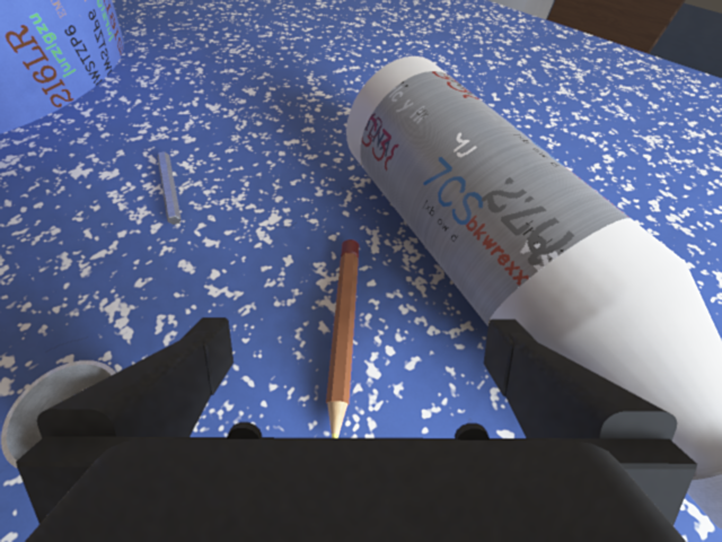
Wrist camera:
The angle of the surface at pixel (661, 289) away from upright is 65 degrees.
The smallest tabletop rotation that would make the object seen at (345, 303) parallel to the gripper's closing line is 87 degrees.
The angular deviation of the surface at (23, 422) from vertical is 2 degrees.
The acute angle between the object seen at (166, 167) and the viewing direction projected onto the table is 27 degrees.
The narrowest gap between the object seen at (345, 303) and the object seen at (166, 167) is 81 mm.
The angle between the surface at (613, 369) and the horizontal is 61 degrees.
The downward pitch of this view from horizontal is 55 degrees.
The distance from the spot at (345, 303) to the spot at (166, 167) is 128 mm.
